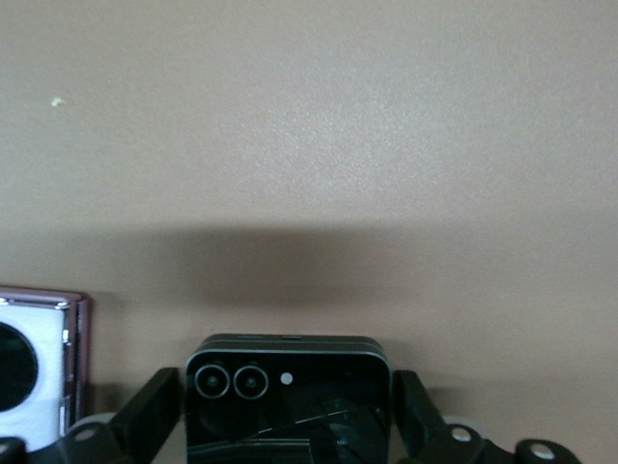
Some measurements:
Looking through the camera, the lilac-white flip phone at [34, 358] is about 12 cm away.
Going straight from the spot at [381, 318] to the small black flip phone at [290, 405] covers 5 cm.
The camera's distance to the spot at [446, 328] comes out to 14 cm.
Going straight from the spot at [343, 304] to the spot at [125, 209] covers 9 cm.
In camera coordinates, the small black flip phone at [290, 405] has a depth of 13 cm.
As the crow flies, the lilac-white flip phone at [34, 358] to the spot at [196, 273] is 6 cm.
Measured from the camera, the spot at [381, 318] is 14 cm away.
As far as I can tell, the spot at [125, 209] is 14 cm from the camera.
